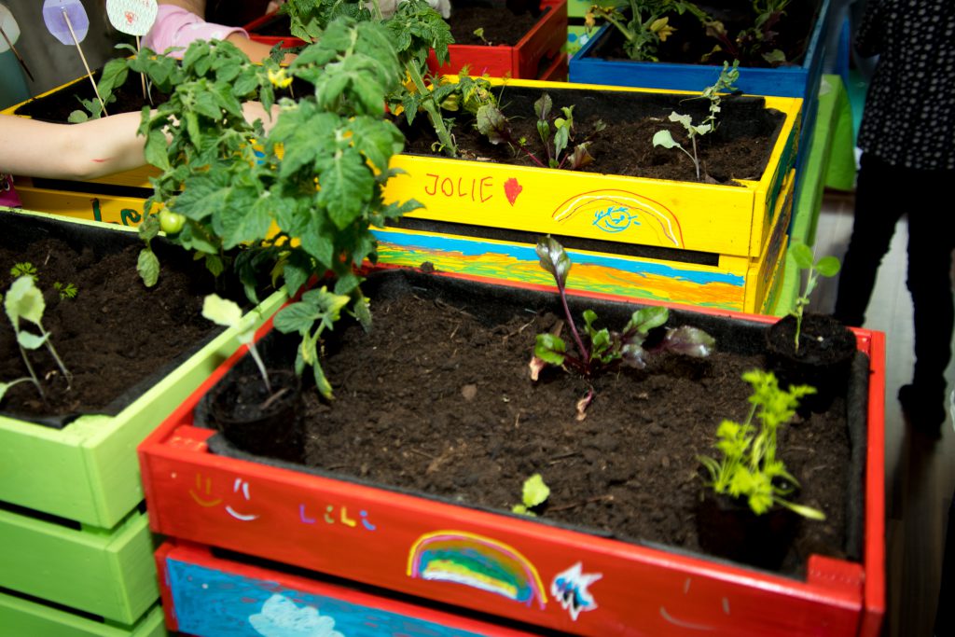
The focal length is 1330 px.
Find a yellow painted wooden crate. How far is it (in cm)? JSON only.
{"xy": [605, 195], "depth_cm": 145.7}
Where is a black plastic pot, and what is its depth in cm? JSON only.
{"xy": [745, 531], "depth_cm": 110.4}
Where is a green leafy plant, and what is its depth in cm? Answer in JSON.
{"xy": [278, 169], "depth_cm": 126.6}
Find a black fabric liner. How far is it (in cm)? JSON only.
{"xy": [532, 303], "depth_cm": 141.3}
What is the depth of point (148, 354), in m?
1.35
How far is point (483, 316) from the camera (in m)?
1.44
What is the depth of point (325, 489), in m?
1.15
